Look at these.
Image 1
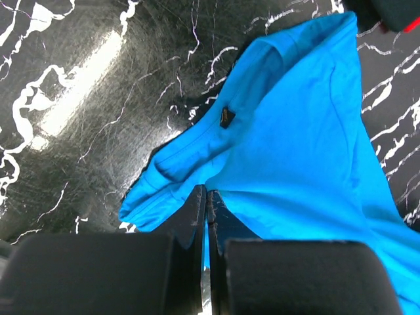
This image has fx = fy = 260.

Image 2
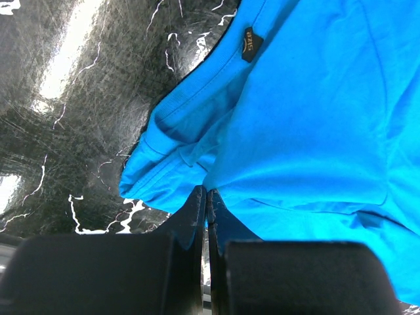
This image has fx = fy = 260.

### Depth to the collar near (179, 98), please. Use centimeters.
17.4 centimetres.

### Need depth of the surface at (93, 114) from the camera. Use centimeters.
17.2 centimetres.

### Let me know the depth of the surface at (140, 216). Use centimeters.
23.0 centimetres.

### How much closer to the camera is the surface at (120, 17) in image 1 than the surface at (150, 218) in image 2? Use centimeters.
3.8 centimetres.

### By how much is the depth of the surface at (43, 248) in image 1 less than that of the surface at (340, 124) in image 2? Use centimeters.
16.2 centimetres.

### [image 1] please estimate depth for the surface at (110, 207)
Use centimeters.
25.7 centimetres.

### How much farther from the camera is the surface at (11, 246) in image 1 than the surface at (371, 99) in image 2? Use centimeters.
5.9 centimetres.

